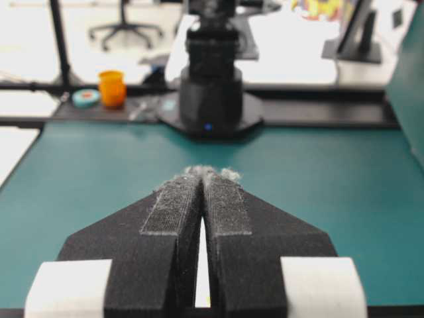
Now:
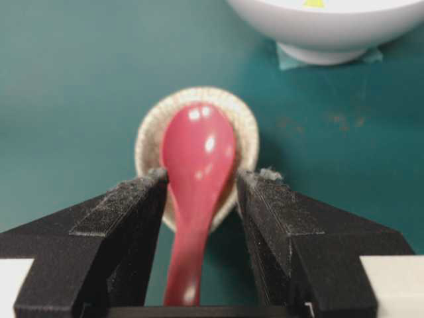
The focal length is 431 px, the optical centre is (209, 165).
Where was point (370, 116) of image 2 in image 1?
out of view
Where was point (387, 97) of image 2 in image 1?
out of view
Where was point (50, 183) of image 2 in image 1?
out of view
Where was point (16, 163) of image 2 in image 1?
out of view
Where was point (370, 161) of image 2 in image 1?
out of view
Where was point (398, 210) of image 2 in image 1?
out of view
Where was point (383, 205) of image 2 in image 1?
out of view
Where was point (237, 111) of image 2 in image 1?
out of view
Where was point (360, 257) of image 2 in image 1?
on the gripper
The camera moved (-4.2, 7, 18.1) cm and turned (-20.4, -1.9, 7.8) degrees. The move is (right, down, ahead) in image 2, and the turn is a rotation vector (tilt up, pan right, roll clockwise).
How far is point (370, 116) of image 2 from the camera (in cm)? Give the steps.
Same point in image 1: out of view, so can't triangulate
Estimated depth ~ 26.2 cm
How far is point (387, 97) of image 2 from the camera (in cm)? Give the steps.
Same point in image 1: out of view, so can't triangulate
Estimated depth ~ 27.0 cm
